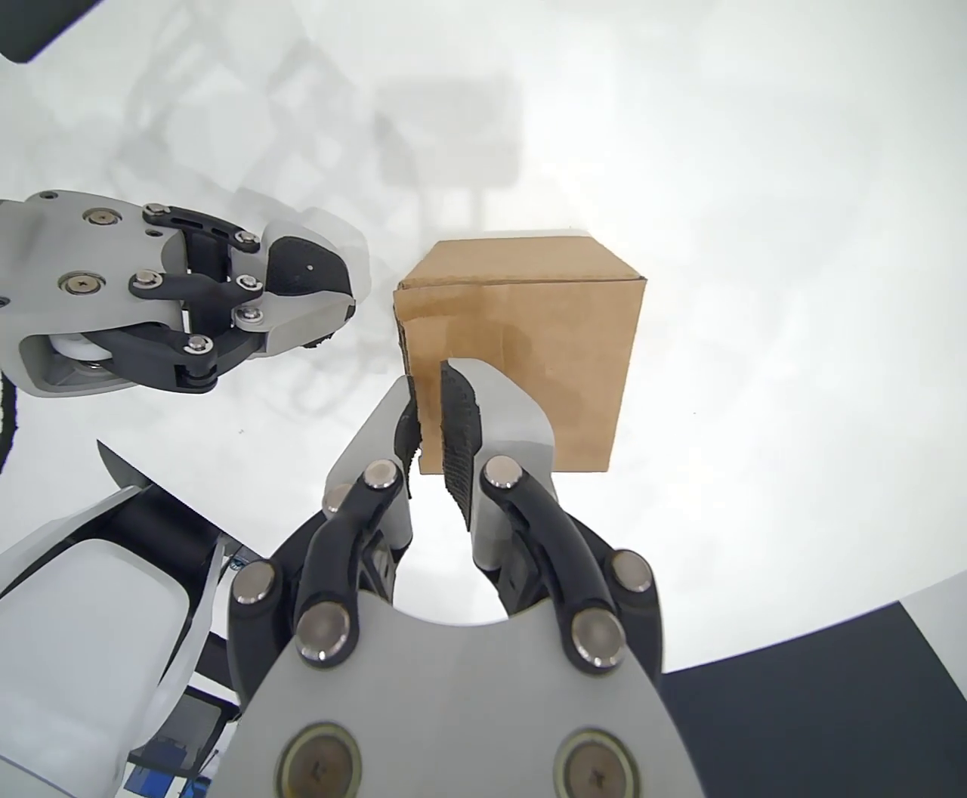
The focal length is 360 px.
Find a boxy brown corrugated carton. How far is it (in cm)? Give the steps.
Position in the image: (548, 308)
Endpoints: (403, 355), (630, 352)
Span in the image = sqrt((630 - 403)**2 + (355 - 352)**2) = 227 px
Real span ~ 7.6 cm
Depth = focal length * real span / span in the image = 360 * 7.6 / 227 = 12.1 cm
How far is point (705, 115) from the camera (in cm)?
15.0
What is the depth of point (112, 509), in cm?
52.6
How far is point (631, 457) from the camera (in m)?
0.25
